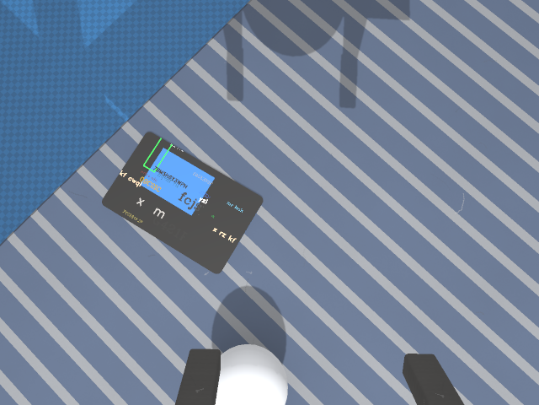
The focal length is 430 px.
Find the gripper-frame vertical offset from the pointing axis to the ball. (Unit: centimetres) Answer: 5.8 centimetres down
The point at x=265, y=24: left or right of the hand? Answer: left
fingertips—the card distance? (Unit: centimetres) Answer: around 15.8 centimetres
